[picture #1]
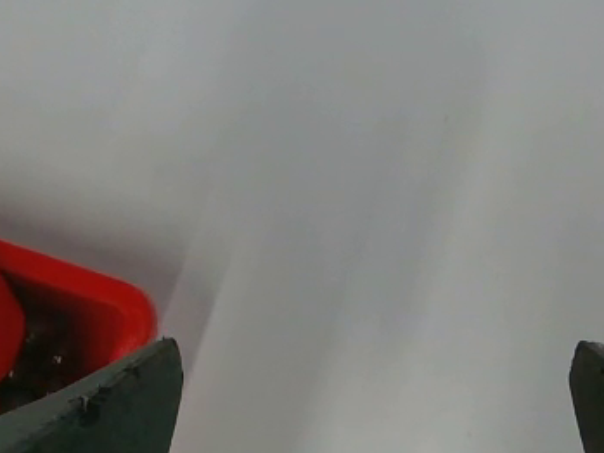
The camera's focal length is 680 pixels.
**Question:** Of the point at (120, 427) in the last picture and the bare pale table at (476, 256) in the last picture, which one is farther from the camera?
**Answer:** bare pale table at (476, 256) in the last picture

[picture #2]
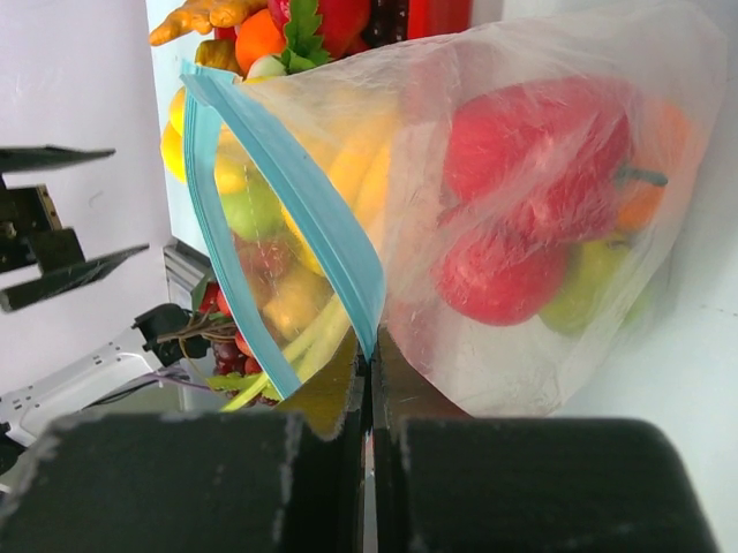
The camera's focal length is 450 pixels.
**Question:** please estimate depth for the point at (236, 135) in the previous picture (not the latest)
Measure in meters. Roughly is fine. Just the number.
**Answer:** 0.46

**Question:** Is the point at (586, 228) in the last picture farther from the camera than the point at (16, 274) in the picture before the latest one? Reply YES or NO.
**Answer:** NO

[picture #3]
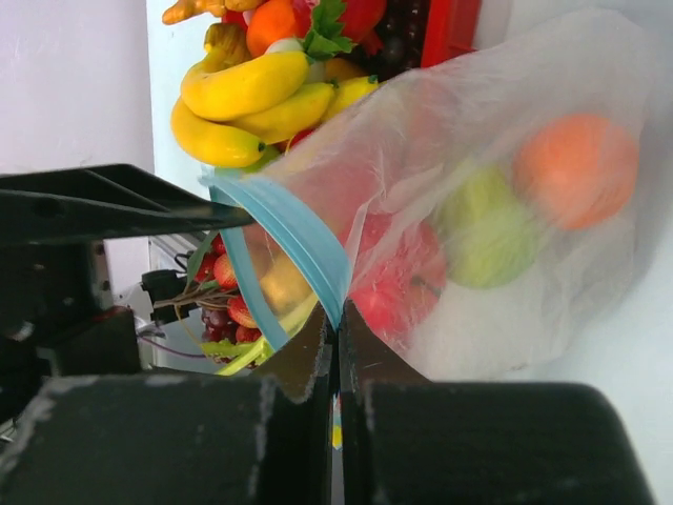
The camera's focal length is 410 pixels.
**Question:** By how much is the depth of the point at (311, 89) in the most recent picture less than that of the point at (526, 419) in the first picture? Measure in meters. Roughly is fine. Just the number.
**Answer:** 0.10

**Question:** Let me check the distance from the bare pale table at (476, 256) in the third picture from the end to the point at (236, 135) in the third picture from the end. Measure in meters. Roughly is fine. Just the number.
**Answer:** 0.17

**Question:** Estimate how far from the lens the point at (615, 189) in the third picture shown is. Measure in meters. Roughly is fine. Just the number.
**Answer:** 0.26

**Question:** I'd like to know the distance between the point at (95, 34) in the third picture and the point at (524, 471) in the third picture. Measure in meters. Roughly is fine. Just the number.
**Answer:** 0.98

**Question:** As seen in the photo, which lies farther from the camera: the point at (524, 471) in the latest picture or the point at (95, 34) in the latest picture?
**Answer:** point at (95, 34) in the latest picture

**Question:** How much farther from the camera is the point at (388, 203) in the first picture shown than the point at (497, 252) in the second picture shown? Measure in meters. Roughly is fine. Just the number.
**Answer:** 0.18

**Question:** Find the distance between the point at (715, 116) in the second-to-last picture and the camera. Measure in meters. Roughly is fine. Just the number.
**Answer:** 0.26

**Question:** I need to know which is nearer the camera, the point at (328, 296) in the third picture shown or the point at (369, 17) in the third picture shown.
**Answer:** point at (328, 296) in the third picture shown

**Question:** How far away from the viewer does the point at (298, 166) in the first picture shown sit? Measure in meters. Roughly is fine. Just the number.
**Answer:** 0.45

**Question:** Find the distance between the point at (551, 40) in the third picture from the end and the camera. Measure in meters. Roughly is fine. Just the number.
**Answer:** 0.46

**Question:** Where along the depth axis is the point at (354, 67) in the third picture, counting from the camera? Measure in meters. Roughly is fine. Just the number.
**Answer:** 0.35

